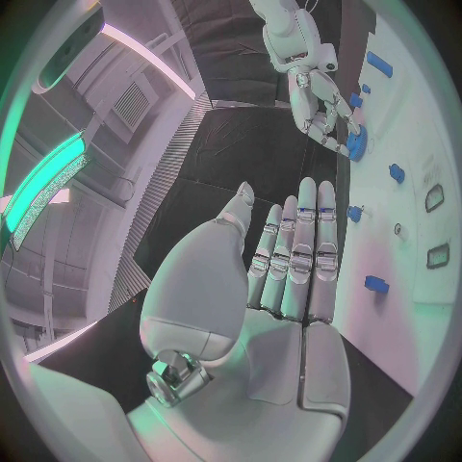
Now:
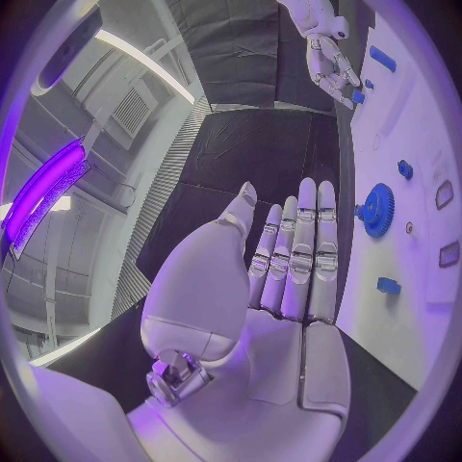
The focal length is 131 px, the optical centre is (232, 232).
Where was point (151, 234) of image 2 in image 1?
[149, 228]
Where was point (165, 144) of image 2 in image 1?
[165, 139]
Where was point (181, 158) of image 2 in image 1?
[180, 153]
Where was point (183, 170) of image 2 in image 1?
[182, 166]
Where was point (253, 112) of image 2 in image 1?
[254, 110]
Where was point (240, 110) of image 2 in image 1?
[240, 107]
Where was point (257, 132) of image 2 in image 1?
[257, 130]
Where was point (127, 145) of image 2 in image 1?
[127, 139]
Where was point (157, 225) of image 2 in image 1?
[155, 220]
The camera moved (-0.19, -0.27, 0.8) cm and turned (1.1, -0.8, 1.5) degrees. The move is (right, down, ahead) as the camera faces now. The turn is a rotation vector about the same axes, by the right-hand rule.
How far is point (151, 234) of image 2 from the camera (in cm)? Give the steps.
In image 1: (149, 228)
Lens distortion: too large to triangulate
Estimated depth ≈ 123.8 cm
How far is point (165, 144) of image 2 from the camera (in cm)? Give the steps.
In image 1: (165, 139)
Lens distortion: too large to triangulate
Estimated depth ≈ 167.1 cm
